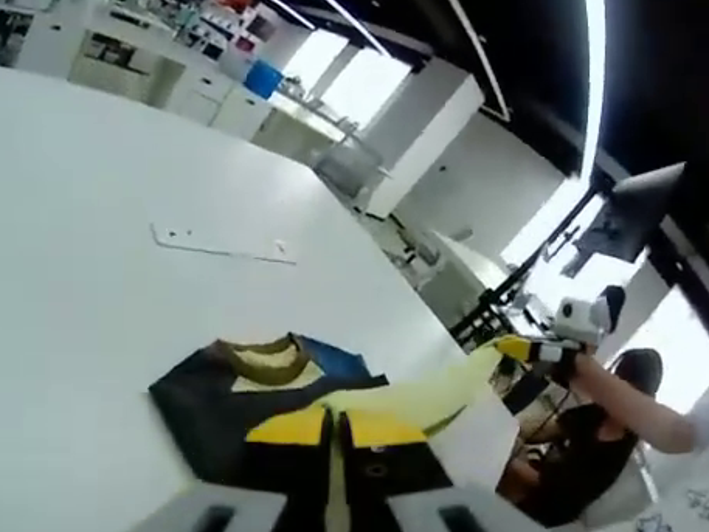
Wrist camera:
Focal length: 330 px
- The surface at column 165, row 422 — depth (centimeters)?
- From the lens, the surface at column 165, row 422 is about 23 centimeters away.
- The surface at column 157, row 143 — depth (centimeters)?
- From the lens, the surface at column 157, row 143 is about 60 centimeters away.
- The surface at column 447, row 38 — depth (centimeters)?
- From the lens, the surface at column 447, row 38 is about 340 centimeters away.
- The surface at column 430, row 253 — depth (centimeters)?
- From the lens, the surface at column 430, row 253 is about 333 centimeters away.
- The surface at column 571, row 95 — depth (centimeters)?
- From the lens, the surface at column 571, row 95 is about 264 centimeters away.
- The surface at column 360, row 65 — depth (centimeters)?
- From the lens, the surface at column 360, row 65 is about 547 centimeters away.
